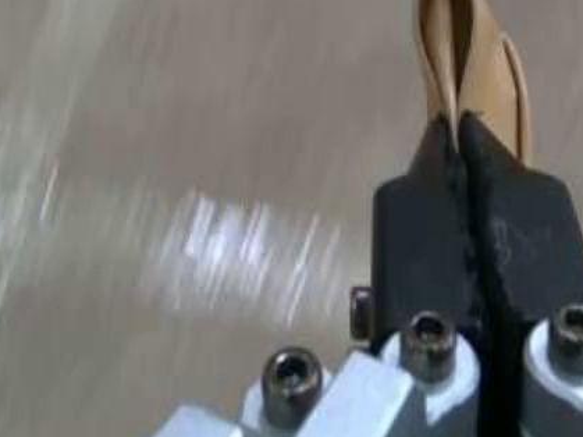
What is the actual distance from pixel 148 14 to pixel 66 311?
5.68 inches

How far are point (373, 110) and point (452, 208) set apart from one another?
25.8 cm

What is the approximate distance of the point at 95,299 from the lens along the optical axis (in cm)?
29.7

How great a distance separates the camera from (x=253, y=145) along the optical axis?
346 mm

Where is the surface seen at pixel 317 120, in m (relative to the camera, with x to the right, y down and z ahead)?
(0.015, -0.039, 0.357)

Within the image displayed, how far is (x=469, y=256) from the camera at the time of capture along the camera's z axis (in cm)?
10.4

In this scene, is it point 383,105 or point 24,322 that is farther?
point 383,105

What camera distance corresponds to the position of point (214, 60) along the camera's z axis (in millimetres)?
371

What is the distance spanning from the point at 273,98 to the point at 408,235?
10.31 inches

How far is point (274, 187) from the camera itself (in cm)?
33.4

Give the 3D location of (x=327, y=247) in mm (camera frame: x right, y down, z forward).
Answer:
(18, 10, 320)

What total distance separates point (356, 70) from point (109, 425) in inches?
7.55

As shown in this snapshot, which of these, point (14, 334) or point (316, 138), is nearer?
point (14, 334)

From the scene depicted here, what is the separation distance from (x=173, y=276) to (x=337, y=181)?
0.284ft

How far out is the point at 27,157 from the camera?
12.97 inches

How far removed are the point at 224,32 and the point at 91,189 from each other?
4.11 inches

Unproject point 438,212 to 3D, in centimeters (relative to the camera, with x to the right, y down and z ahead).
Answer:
(2.5, -0.1, 11.0)

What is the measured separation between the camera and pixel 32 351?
284 millimetres

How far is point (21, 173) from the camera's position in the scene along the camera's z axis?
325 millimetres

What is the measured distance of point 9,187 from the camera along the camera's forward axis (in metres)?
0.32
